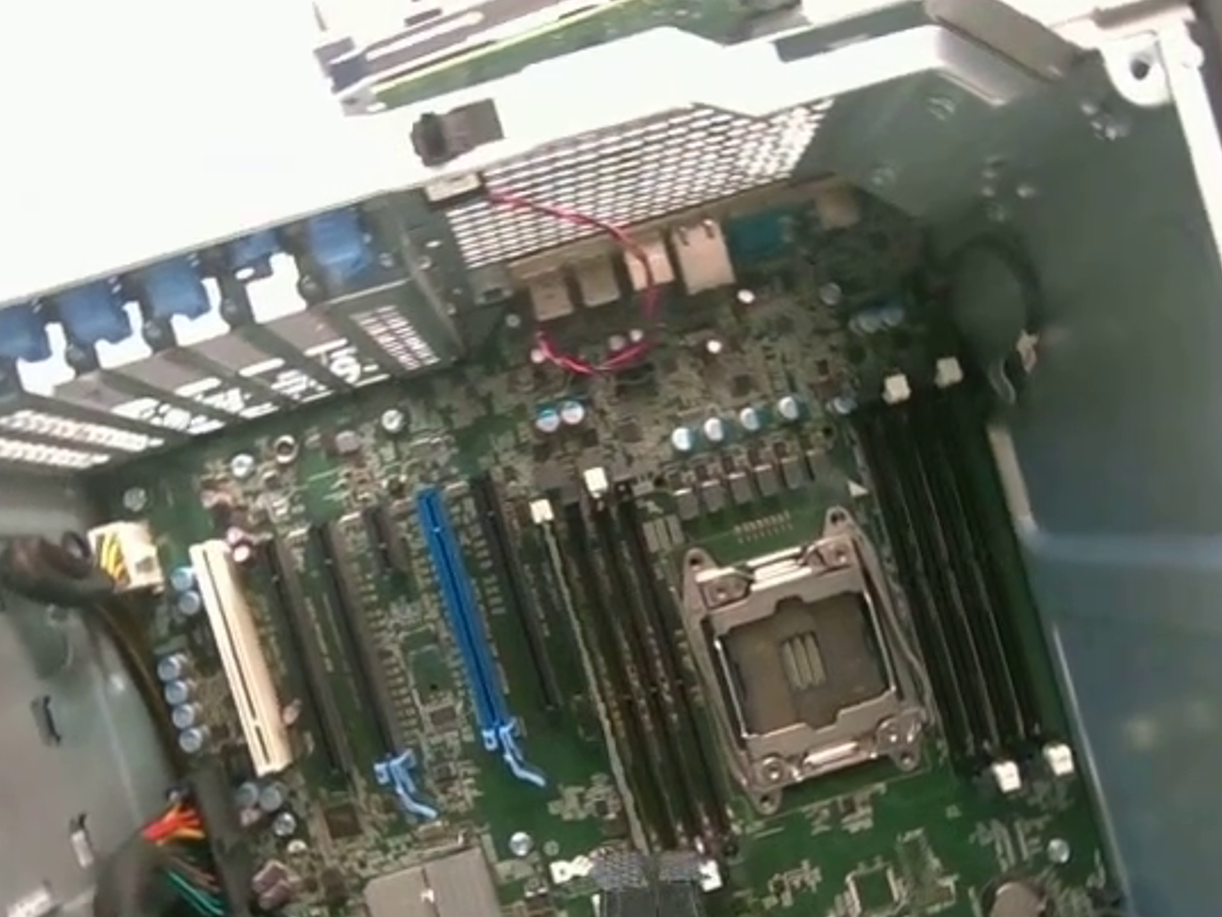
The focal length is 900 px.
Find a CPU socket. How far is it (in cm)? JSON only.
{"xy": [799, 639], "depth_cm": 34.2}
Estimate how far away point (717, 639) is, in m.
0.335
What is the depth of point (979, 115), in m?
0.225
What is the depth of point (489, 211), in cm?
25.6
